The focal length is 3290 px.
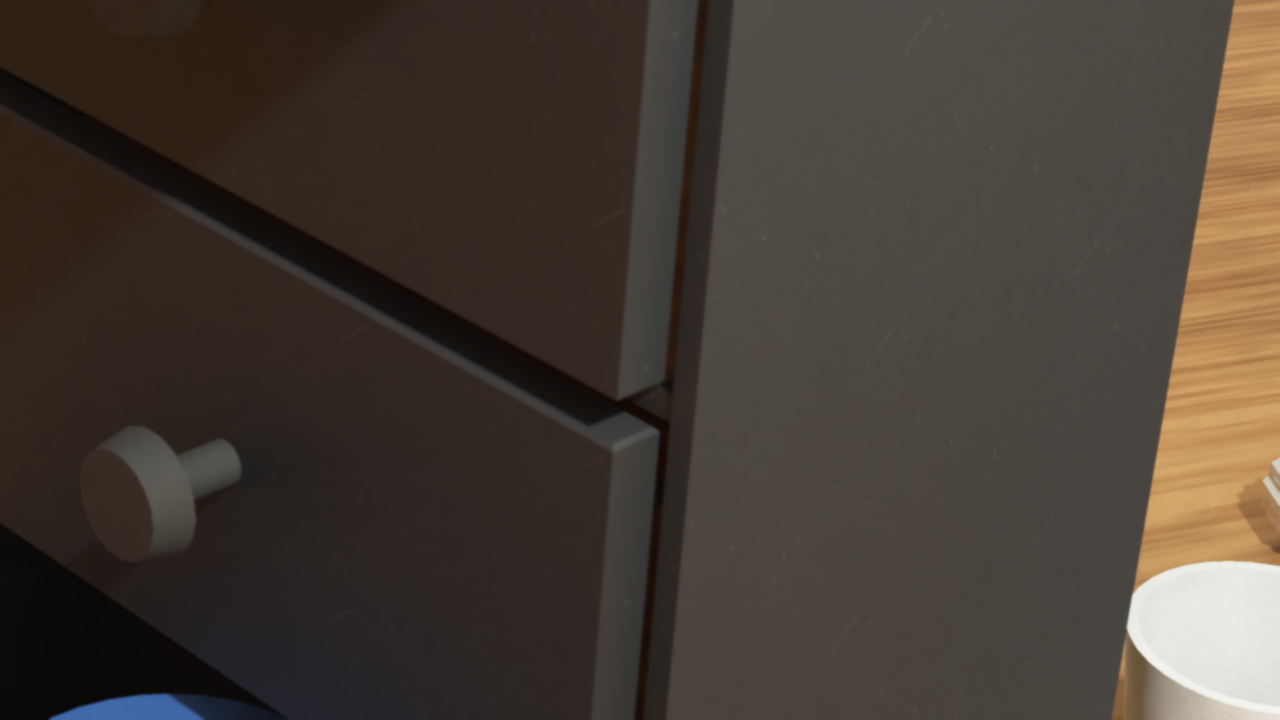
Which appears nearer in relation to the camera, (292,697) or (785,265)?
(785,265)

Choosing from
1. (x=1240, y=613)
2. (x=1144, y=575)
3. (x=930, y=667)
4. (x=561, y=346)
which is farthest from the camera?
(x=1144, y=575)

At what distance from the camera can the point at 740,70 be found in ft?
1.829

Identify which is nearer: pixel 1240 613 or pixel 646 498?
pixel 646 498

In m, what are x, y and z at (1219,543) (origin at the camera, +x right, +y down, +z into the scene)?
(0.179, 0.057, 1.018)

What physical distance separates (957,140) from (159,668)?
0.277 m

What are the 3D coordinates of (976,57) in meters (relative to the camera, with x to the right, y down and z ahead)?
(0.062, -0.056, 0.607)

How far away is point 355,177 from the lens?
616mm

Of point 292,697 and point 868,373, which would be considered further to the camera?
point 292,697

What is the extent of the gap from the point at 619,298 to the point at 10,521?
0.732 feet

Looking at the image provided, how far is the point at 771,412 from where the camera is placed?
603 millimetres

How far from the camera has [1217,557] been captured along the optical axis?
3.314ft

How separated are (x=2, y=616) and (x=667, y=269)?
270 millimetres

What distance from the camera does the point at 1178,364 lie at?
1122mm

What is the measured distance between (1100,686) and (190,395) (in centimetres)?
21.6

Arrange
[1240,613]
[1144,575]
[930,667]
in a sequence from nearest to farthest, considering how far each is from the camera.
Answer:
[930,667] < [1240,613] < [1144,575]

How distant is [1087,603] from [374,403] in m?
0.178

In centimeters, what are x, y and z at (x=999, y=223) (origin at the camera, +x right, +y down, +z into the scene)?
(6.9, -2.6, 63.5)

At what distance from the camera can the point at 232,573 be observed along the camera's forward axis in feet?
2.246

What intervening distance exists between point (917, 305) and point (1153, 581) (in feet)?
0.755

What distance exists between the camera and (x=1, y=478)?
0.739 meters

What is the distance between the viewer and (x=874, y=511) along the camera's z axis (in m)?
0.642

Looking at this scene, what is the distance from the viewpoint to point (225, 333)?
661mm
